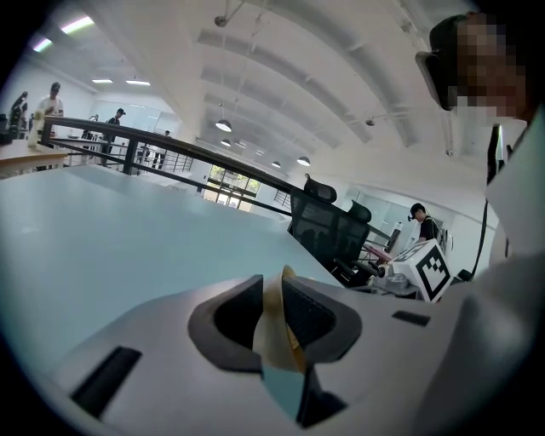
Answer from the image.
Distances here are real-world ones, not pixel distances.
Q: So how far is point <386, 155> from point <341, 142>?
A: Going straight from point <386, 155> to point <341, 142> covers 1.760 m.
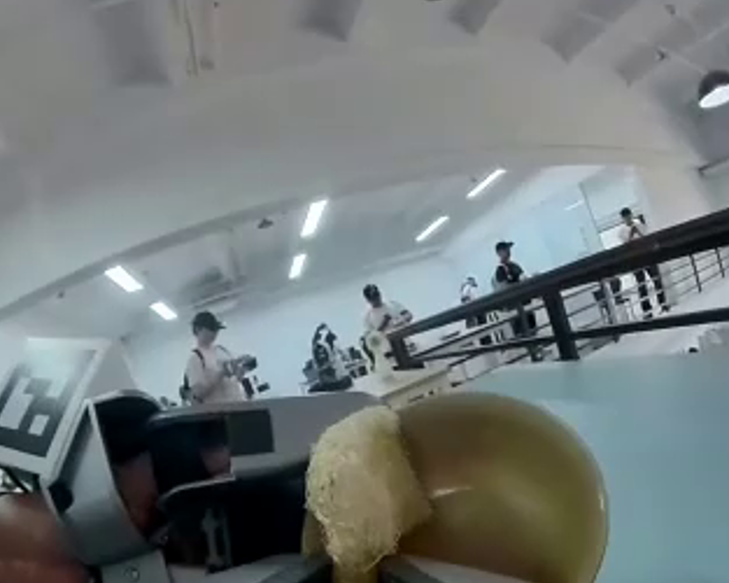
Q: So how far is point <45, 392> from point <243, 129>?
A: Going straight from point <45, 392> to point <243, 129> covers 3.236 m.
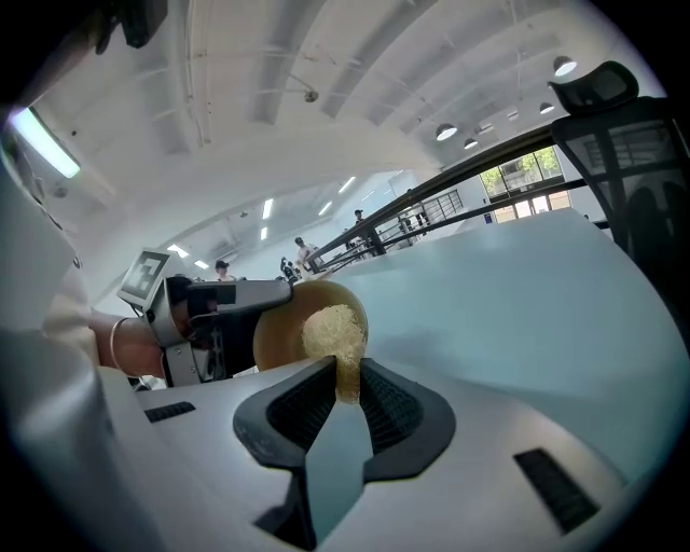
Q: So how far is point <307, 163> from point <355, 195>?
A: Going straight from point <307, 163> to point <355, 195> covers 4.184 m.
